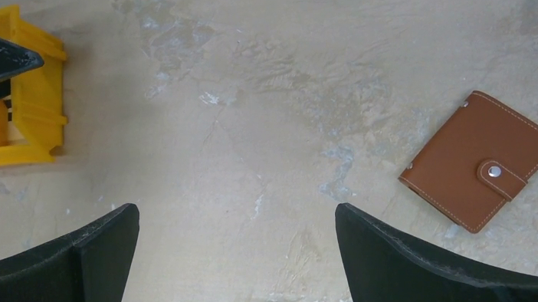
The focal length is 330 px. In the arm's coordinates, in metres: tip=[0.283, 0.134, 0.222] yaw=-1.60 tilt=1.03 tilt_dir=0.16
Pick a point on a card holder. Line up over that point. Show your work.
Card holder: pixel (469, 171)
Going straight down, the gripper lands at: (300, 210)
Offset right in the image ≈ 0.152 m
Offset up in the image ≈ 0.033 m
Image right, in the arm's axes = (cos(yaw), sin(yaw)) = (cos(-1.60), sin(-1.60)) = (-0.029, -1.000)
Image up, in the arm's axes = (-sin(yaw), cos(yaw)) = (1.000, -0.029)
Move = offset right × image right + offset up × image up = 0.152 × (-0.029, -1.000) + 0.033 × (1.000, -0.029) = (0.029, -0.153) m
Target = tip + move = (0.283, 0.134) + (0.029, -0.153) = (0.312, -0.019) m
Distance to move = √(0.029² + (-0.153)²) = 0.156 m
Lined up before the move (within 0.02 m)? 0.156 ≥ 0.02, so no
